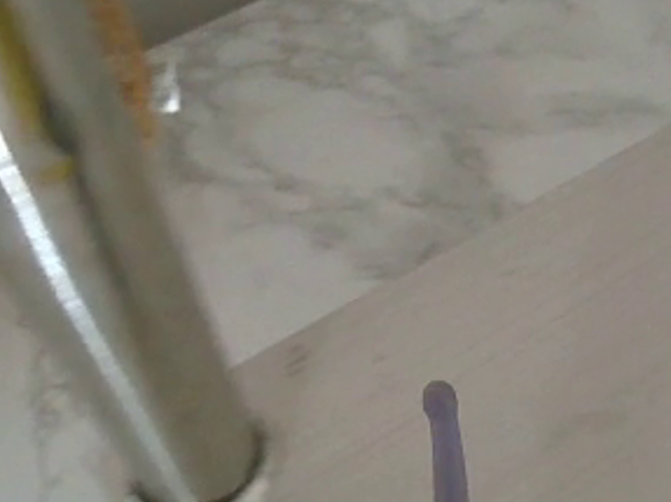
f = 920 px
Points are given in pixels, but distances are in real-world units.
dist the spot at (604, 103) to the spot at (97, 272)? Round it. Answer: distance from the spot at (604, 103) to the spot at (97, 272) is roughly 27 centimetres
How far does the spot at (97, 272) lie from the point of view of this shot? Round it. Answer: The spot at (97, 272) lies at roughly 14 centimetres from the camera.
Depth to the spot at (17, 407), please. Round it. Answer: The z-distance from the camera to the spot at (17, 407) is 30 centimetres.
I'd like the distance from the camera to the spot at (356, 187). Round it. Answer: The camera's distance to the spot at (356, 187) comes out to 35 centimetres.
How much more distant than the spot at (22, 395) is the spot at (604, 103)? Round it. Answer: Subtracting the depth of the spot at (22, 395) from that of the spot at (604, 103) gives 5 centimetres.
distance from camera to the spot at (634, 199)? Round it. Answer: In camera coordinates, the spot at (634, 199) has a depth of 21 centimetres.
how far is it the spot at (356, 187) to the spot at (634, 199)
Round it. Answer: The actual distance between the spot at (356, 187) and the spot at (634, 199) is close to 15 centimetres.
